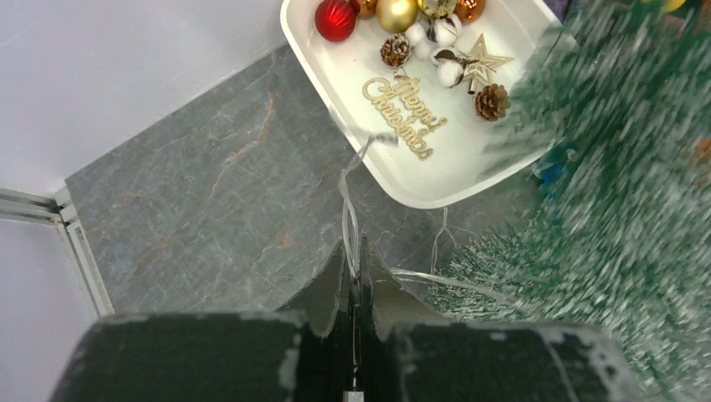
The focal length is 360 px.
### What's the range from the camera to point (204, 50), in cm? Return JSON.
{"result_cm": 49.1}

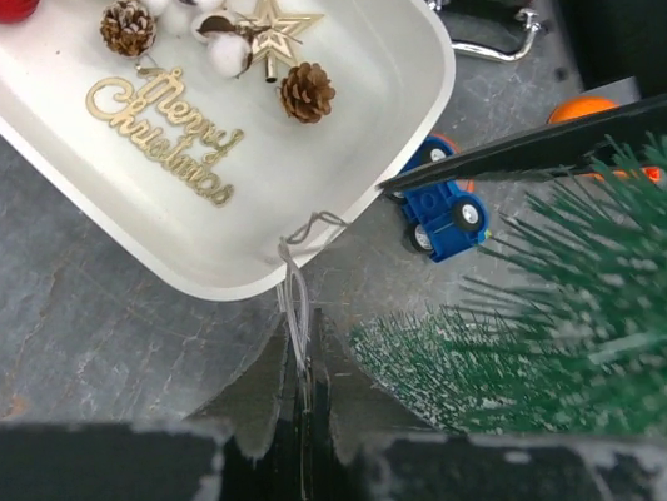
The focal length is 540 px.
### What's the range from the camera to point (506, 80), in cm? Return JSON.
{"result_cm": 49.3}

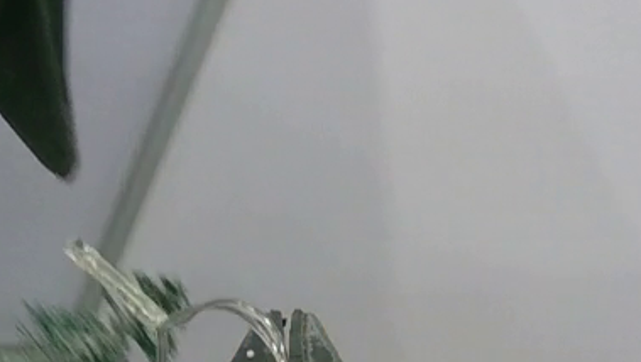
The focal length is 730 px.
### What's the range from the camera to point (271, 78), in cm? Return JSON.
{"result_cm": 93.2}

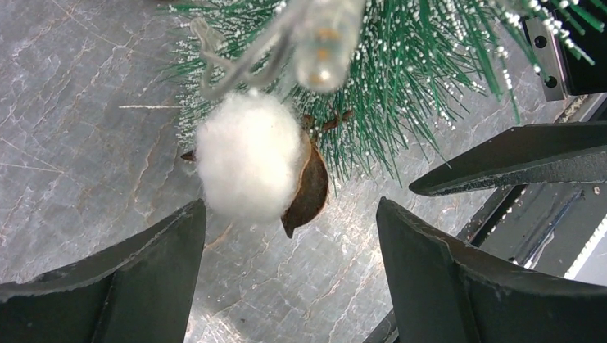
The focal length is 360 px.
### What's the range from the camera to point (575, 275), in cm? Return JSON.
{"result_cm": 45.3}

